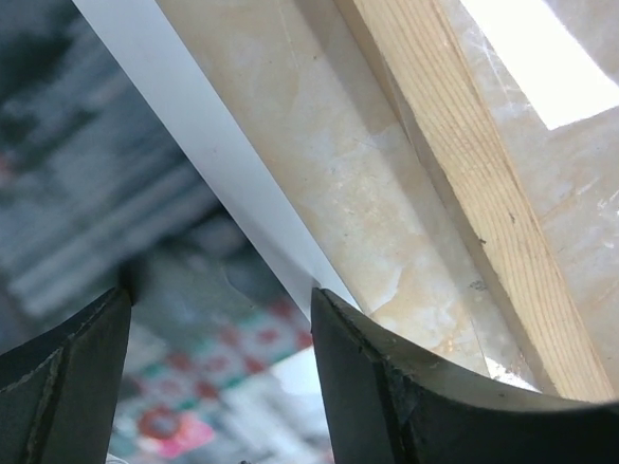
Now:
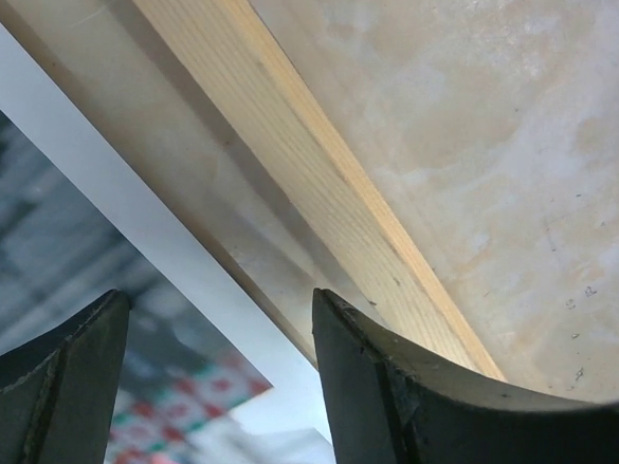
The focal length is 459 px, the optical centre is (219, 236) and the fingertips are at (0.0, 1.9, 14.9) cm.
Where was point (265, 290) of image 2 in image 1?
[330, 232]
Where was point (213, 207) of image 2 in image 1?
[288, 132]
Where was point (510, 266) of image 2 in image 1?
[589, 220]
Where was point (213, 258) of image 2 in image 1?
[281, 190]
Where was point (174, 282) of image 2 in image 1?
[233, 216]
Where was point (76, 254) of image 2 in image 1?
[131, 176]
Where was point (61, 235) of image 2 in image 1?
[118, 152]
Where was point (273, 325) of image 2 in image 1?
[334, 272]
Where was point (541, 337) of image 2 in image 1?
[609, 302]
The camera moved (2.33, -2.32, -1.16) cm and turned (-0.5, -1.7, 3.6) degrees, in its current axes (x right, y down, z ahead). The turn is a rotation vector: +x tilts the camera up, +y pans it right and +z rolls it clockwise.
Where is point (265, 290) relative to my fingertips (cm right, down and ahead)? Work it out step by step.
In image 1: (330, 232)
Lens distortion: small
Corrected for the turn = (330, 232) rotated by (0.5, 1.7, -3.6) degrees = (344, 221)
Shift in x = 344 − 265 = 79 px
Pixels from centre = 344 − 219 = 125 px
Depth = (focal length × move right − pixels from centre × move ahead) ÷ shift = (459 × 2.33 − 125 × (-1.16)) ÷ 79 = (1069.47 − (-145)) ÷ 79 = 1214.47 ÷ 79 = 15.4 cm
Right of the camera = (x − centre x) × depth ÷ focal length = (265 − 219) × 15.4 ÷ 459 = 1.5 cm
Down from the camera = (y − centre y) × depth ÷ focal length = (290 − 236) × 15.4 ÷ 459 = 1.8 cm
From the fingertips = (right, down, depth) − fingertips = (1.5, 1.8, 15.4) − (0.0, 1.9, 14.9) = (1.5, -0.1, 0.5) cm
Would closing now pinch that exact spot? yes
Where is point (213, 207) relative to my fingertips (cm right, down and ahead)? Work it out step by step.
In image 1: (288, 132)
Lens distortion: small
Corrected for the turn = (288, 132) rotated by (0.5, 1.7, -3.6) degrees = (295, 123)
Shift in y = 123 − 207 = -84 px
Pixels from centre = 123 − 236 = -113 px
Depth = (focal length × move down − pixels from centre × move ahead) ÷ shift = (459 × (-2.32) − (-113) × (-1.16)) ÷ (-84) = (-1064.88 − 131.08) ÷ (-84) = -1195.96 ÷ (-84) = 14.2 cm
Right of the camera = (x − centre x) × depth ÷ focal length = (213 − 219) × 14.2 ÷ 459 = -0.2 cm
Down from the camera = (y − centre y) × depth ÷ focal length = (207 − 236) × 14.2 ÷ 459 = -0.9 cm
From the fingertips = (right, down, depth) − fingertips = (-0.2, -0.9, 14.2) − (0.0, 1.9, 14.9) = (-0.2, -2.8, -0.7) cm
Would closing now pinch that exact spot? no
